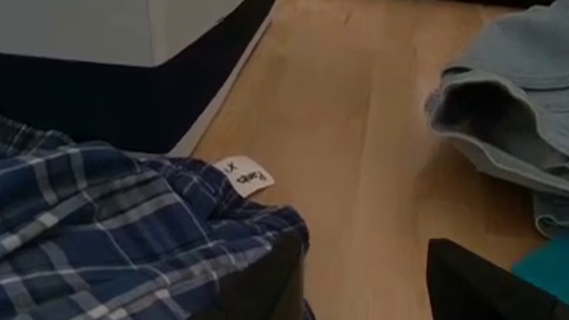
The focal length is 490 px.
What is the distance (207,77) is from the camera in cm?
35.7

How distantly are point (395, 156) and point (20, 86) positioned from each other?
0.25 m

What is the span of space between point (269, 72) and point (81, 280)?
33.7 cm

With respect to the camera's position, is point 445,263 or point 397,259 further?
point 397,259

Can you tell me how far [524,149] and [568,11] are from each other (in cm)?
14.7

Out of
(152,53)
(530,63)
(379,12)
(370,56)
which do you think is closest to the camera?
(152,53)

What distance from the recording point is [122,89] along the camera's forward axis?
291mm

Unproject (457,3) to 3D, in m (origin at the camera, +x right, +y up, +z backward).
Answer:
(0.239, 0.216, -0.660)

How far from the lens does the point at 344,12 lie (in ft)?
2.02

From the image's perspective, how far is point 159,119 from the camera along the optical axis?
30.6cm

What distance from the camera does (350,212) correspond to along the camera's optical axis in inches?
12.46

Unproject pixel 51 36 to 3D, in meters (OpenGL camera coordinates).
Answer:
(-0.126, 0.067, -0.276)

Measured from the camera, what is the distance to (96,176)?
0.21 meters

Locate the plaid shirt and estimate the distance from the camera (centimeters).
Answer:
[36, 248], 17.6 centimeters

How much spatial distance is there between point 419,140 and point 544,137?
0.12 meters

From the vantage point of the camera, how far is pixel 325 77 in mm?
472

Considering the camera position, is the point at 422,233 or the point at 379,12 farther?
the point at 379,12

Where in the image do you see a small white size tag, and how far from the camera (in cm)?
(246, 173), 34.2 cm

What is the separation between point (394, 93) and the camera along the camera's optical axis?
1.466 ft
